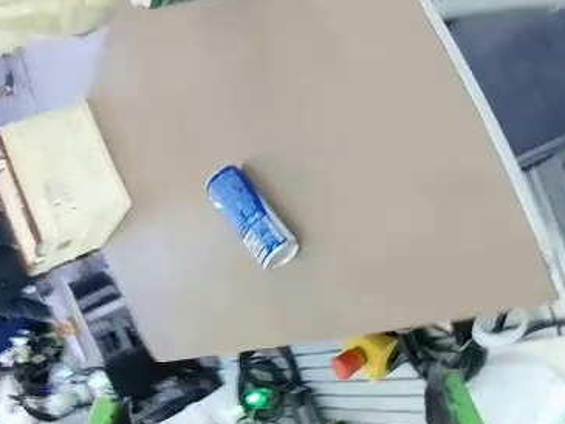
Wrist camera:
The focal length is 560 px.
Operator: Compute the norm of the vector from the surface at <488, 348> to the surface at <318, 396>. (Unit: cm) Answer in a sentence.
Robot: distance from the surface at <488, 348> to the surface at <318, 396> is roughly 50.4 cm
Operator: The surface at <488, 348> is how far from the camera (cm)? Answer in a sentence.
Robot: The range from the camera to the surface at <488, 348> is 63.4 cm.
Operator: The surface at <364, 155> or the surface at <514, 95>: which one is nearer the camera? Answer in a sentence.
Robot: Looking at the surface at <364, 155> and the surface at <514, 95>, what sits nearer the lens is the surface at <364, 155>.
Operator: Please report the distance between the lens and the surface at <494, 84>. (Unit: cm) Answer in a sentence.
Robot: The camera sees the surface at <494, 84> at a depth of 132.8 cm.
